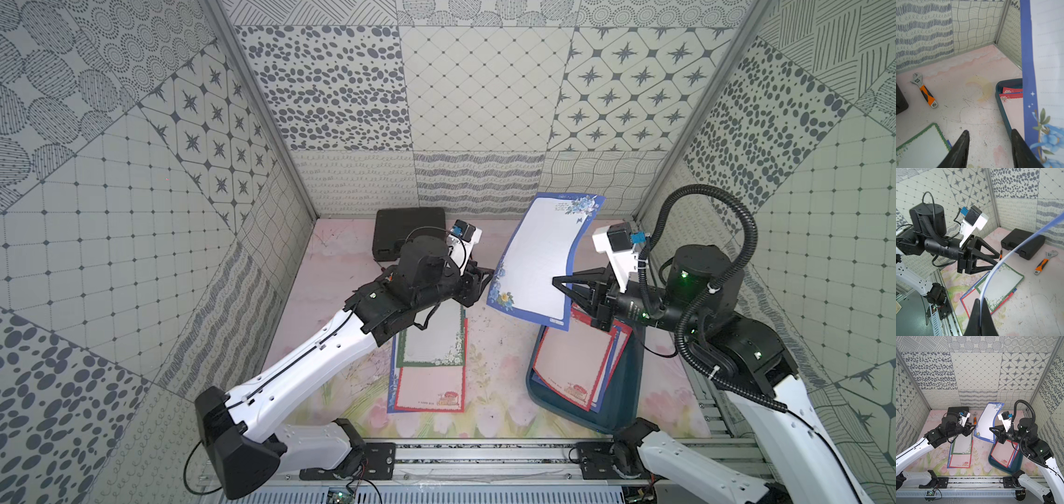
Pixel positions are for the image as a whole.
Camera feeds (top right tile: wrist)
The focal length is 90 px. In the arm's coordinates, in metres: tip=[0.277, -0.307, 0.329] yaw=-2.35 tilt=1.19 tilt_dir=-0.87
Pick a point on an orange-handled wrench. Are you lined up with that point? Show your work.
Orange-handled wrench: pixel (924, 88)
Where the gripper would land if it went straight down: (970, 158)
Offset right in the image: about -0.233 m
Offset up in the image: about 0.226 m
Image right, in the arm's axes = (cos(yaw), sin(yaw)) = (cos(-2.35), sin(-2.35)) = (-0.703, -0.711)
Image up, in the arm's axes = (-sin(yaw), cos(yaw)) = (0.711, -0.703)
Move = offset right * image right + offset up * image up = -0.233 * (-0.703, -0.711) + 0.226 * (0.711, -0.703) = (0.324, 0.007) m
Goal = tip + move = (0.277, -0.307) + (0.324, 0.007) = (0.601, -0.300) m
Length of the move = sqrt(0.324^2 + 0.007^2) = 0.324 m
Lined up (within 0.02 m)? 0.324 >= 0.02, so no
